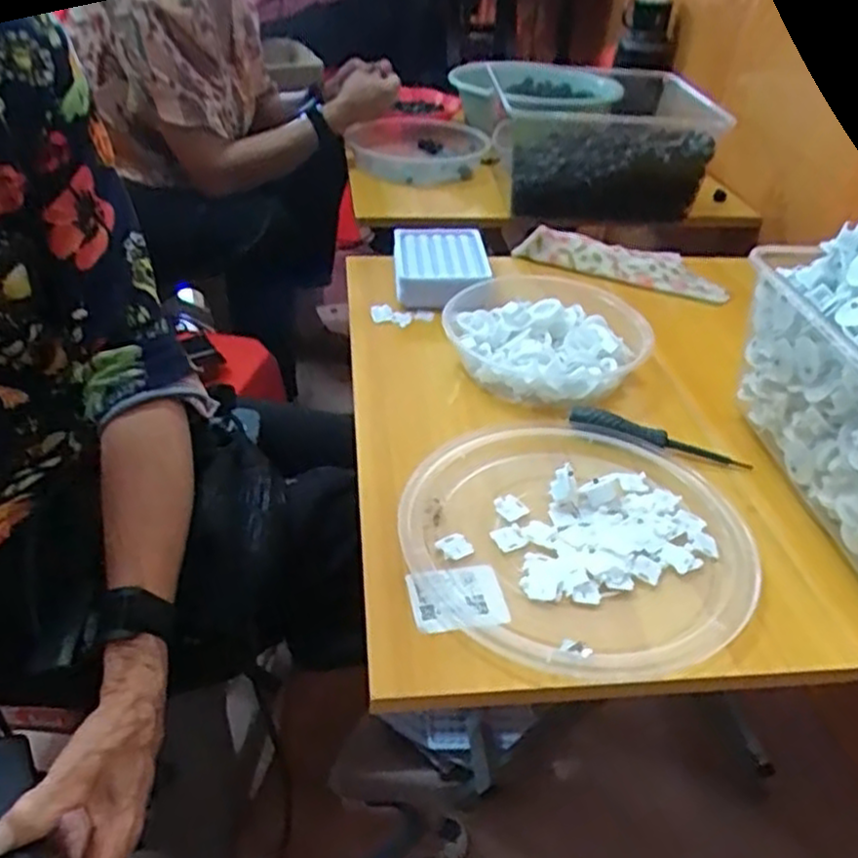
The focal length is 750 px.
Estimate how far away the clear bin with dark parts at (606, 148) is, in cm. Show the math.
Edges: (497, 126), (733, 126)
Actual size across the line of sight ≈ 36.6 cm
Size in pixels = 733 - 497 = 236 px
Distance = focal length * actual size / size in pixels = 750 * 36.6 / 236 = 116.3 cm
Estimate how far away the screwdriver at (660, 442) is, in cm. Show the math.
Edges: (570, 412), (751, 465)
Actual size across the line of sight ≈ 15.4 cm
Size in pixels = sqrt((751 - 570)^2 + (465 - 412)^2) = 189 px
Distance = focal length * actual size / size in pixels = 750 * 15.4 / 189 = 61.1 cm
